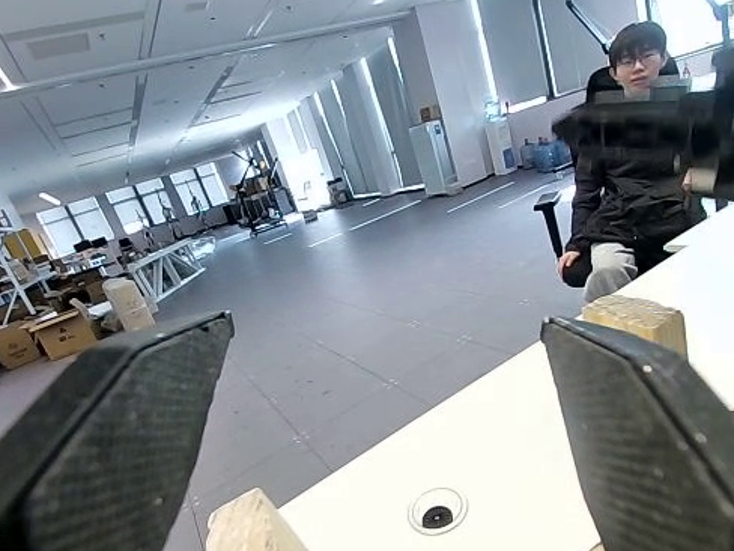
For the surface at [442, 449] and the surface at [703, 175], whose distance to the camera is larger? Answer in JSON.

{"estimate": "surface at [442, 449]"}

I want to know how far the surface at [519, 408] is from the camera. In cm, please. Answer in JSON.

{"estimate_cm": 52}

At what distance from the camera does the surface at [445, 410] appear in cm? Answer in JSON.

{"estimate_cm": 57}

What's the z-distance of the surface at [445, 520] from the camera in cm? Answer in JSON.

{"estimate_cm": 41}

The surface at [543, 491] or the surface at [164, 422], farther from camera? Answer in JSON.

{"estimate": "surface at [543, 491]"}

